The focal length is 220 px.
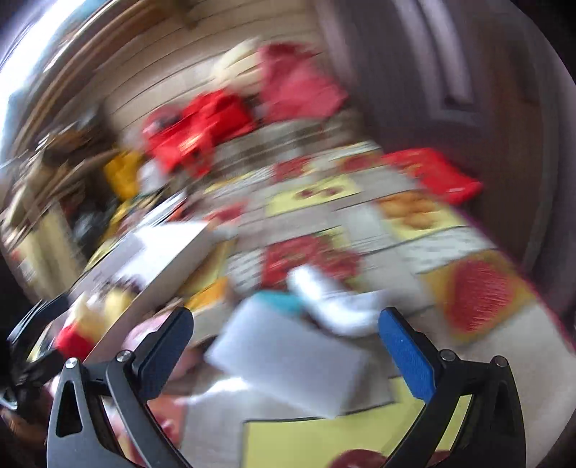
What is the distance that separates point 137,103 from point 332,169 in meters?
1.160

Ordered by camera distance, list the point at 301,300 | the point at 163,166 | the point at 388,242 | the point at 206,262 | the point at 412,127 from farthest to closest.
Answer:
the point at 163,166
the point at 412,127
the point at 206,262
the point at 388,242
the point at 301,300

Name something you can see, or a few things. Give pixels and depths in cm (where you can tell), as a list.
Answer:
- white sponge (291, 360): 12.0 cm
- box (161, 259)

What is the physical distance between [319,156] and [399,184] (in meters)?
0.274

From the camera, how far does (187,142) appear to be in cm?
68.3

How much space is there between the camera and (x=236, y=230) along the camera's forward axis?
371 mm

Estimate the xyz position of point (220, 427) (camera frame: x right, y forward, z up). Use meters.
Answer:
(-0.048, 0.115, -0.134)

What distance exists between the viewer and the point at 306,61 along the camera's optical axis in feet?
1.887

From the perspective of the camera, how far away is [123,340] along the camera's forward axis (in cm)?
18.8

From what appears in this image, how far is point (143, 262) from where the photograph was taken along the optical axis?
1.210 ft

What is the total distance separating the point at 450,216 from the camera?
228 millimetres

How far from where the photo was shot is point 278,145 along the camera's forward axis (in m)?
0.706

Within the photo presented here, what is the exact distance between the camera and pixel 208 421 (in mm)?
120

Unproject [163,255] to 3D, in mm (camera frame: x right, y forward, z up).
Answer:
(-225, 365, -22)

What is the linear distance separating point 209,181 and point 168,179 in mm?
264

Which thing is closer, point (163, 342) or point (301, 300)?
point (163, 342)

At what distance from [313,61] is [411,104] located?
47.2 centimetres
